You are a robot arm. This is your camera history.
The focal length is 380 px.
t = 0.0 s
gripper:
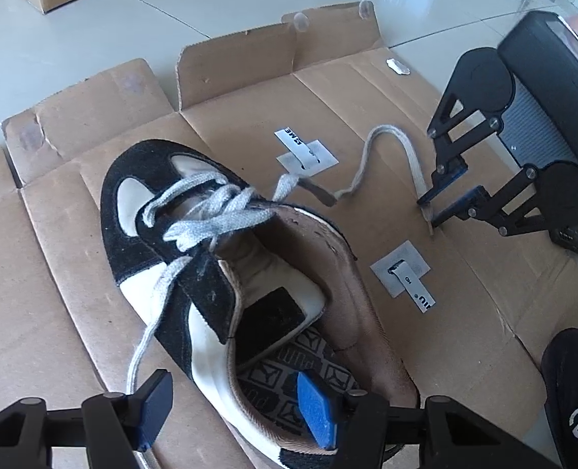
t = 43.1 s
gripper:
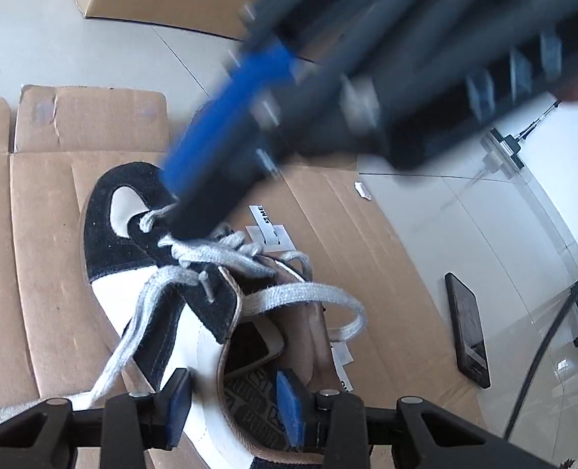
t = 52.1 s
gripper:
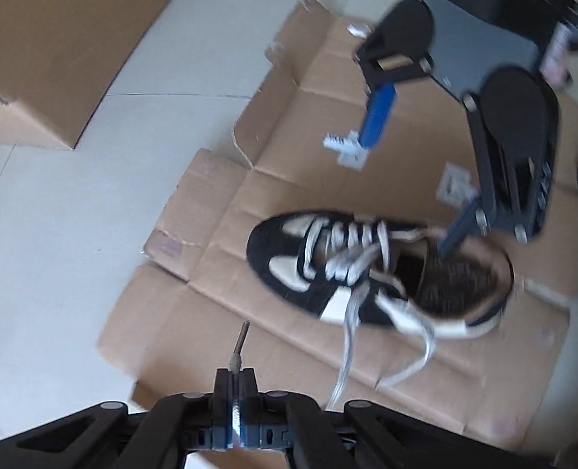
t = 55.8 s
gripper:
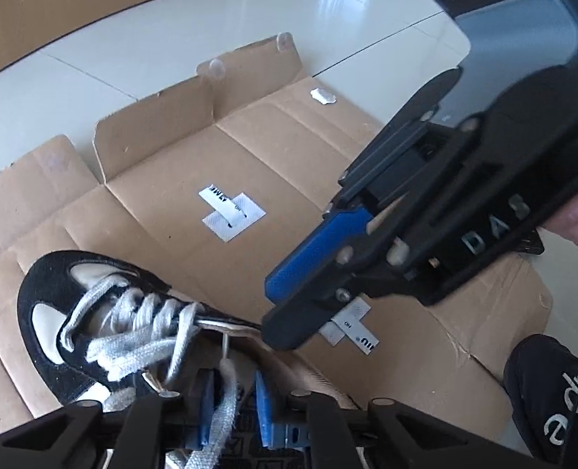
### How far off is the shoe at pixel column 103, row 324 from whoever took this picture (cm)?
Judging by eye, the shoe at pixel column 103, row 324 is 18 cm from the camera.

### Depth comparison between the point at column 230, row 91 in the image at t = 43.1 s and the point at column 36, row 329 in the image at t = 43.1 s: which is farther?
Depth comparison of the point at column 230, row 91 in the image at t = 43.1 s and the point at column 36, row 329 in the image at t = 43.1 s: the farther is the point at column 36, row 329 in the image at t = 43.1 s.

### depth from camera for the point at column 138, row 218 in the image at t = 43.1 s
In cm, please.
The point at column 138, row 218 in the image at t = 43.1 s has a depth from the camera of 21 cm.

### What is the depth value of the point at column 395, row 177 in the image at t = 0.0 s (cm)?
The point at column 395, row 177 in the image at t = 0.0 s lies at roughly 32 cm from the camera.

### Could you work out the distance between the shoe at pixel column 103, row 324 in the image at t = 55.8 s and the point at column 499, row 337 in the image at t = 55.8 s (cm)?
The vector from the shoe at pixel column 103, row 324 in the image at t = 55.8 s to the point at column 499, row 337 in the image at t = 55.8 s has a length of 32 cm.

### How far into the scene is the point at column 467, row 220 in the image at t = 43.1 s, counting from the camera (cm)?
The estimated depth of the point at column 467, row 220 in the image at t = 43.1 s from the camera is 81 cm.

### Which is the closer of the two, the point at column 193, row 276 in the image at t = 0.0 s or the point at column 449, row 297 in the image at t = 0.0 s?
In the depth comparison of the point at column 193, row 276 in the image at t = 0.0 s and the point at column 449, row 297 in the image at t = 0.0 s, the closer one is the point at column 193, row 276 in the image at t = 0.0 s.

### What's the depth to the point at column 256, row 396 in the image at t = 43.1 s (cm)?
Along the camera's viewing axis, the point at column 256, row 396 in the image at t = 43.1 s is 21 cm out.

